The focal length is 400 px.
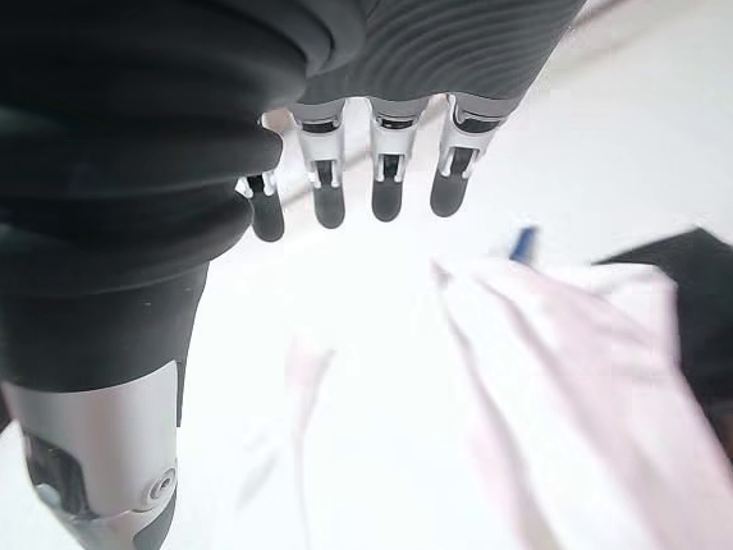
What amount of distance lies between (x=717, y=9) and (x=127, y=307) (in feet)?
2.388

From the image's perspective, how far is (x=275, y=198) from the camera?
0.155m

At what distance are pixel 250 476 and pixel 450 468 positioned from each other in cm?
18.9

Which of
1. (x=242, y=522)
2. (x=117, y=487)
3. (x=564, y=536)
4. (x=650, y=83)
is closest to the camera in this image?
(x=117, y=487)

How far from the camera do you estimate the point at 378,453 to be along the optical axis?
31.3 cm

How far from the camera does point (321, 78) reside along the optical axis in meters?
0.096

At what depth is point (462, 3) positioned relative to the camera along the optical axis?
72mm

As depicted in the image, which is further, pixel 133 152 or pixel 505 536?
pixel 505 536

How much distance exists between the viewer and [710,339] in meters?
0.258

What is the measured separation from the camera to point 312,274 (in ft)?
1.929

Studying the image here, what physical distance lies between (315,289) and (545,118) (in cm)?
37.8

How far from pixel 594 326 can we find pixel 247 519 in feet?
1.025

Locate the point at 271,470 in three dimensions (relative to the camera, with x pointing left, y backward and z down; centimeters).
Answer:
(8.4, -34.9, 17.4)

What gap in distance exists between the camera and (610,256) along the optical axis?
342 millimetres

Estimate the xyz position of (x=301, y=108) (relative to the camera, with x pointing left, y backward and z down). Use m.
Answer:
(0.019, -0.119, -0.048)

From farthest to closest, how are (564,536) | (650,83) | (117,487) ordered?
(650,83) > (564,536) > (117,487)

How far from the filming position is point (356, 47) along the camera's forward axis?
2.90 inches

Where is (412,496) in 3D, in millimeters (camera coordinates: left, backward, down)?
(-32, -277, 154)

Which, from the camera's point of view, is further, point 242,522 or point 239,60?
point 242,522

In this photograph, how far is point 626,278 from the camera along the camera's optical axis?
1.031ft

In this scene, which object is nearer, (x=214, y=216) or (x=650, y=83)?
(x=214, y=216)

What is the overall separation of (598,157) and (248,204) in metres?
0.467

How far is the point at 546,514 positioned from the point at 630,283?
178 millimetres
